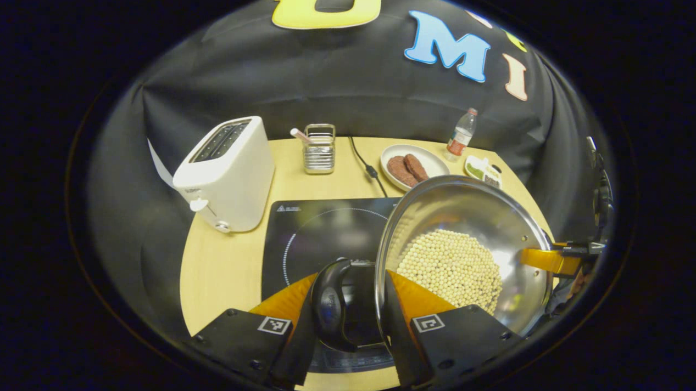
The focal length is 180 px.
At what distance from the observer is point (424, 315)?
6.8cm

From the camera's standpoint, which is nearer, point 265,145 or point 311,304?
point 311,304

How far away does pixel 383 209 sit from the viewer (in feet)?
1.03

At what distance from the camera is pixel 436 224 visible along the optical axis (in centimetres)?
20.7

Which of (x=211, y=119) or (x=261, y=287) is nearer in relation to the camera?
(x=261, y=287)

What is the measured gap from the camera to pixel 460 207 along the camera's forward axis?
20.2 centimetres

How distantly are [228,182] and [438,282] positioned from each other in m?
0.31

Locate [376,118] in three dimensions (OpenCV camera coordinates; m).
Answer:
(0.089, -0.278, 0.504)

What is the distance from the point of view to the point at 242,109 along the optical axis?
39.2 cm

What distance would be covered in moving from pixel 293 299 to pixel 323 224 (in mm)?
190

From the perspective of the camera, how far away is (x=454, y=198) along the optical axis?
0.20m

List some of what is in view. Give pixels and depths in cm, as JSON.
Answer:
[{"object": "white toaster", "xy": [227, 176], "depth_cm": 20.1}, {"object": "black induction cooktop", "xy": [321, 236], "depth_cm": 26.6}]

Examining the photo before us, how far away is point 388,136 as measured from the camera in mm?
573

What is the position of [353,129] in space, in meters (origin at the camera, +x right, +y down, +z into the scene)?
(0.018, -0.244, 0.536)

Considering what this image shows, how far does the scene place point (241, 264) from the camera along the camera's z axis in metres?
0.26

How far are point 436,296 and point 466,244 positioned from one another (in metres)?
0.16

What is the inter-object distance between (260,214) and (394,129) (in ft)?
1.64

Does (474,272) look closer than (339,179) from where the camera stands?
Yes
